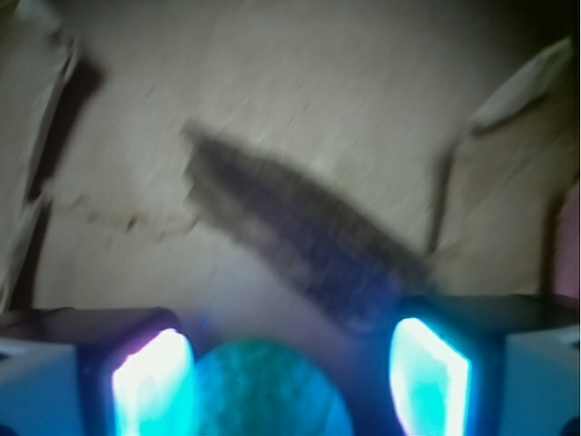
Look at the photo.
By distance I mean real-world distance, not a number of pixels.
How long would a straight line from point x=202, y=102 to point x=404, y=145 be? Just about 0.054 m.
What's the distance to point x=202, y=102 from the camera position? That's 0.079 m.
How far does the camera sit from point x=404, y=145? Looks like 0.076 m.
Give the 3D distance separating point x=73, y=224 and point x=256, y=81. It comes to 0.062 m.
